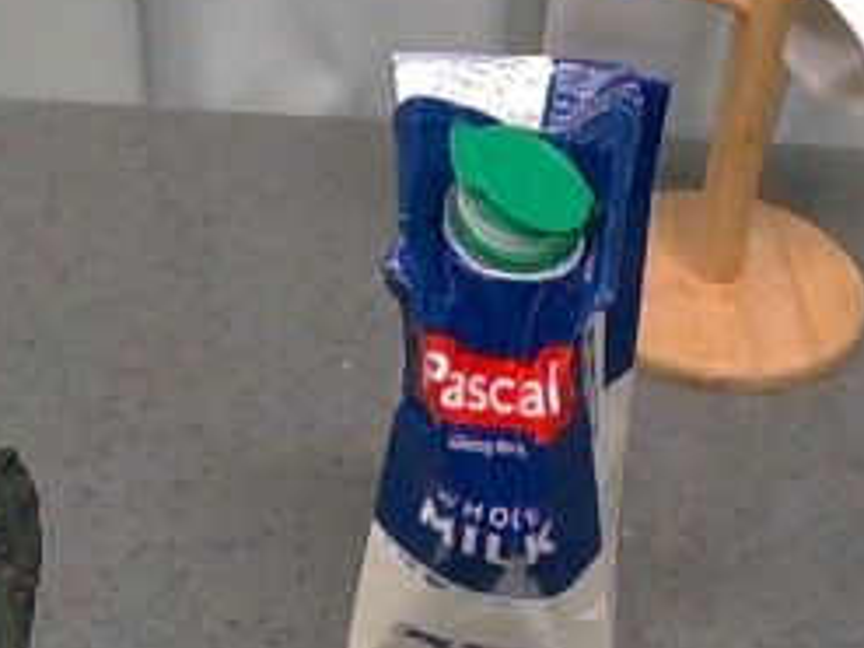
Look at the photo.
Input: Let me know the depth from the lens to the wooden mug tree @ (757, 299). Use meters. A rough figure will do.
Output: around 0.59 m
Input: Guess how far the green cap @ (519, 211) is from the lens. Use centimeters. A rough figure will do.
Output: around 29 cm
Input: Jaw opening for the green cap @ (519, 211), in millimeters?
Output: around 31 mm
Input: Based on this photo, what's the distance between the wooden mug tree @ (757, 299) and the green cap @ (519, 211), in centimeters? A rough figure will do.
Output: around 31 cm
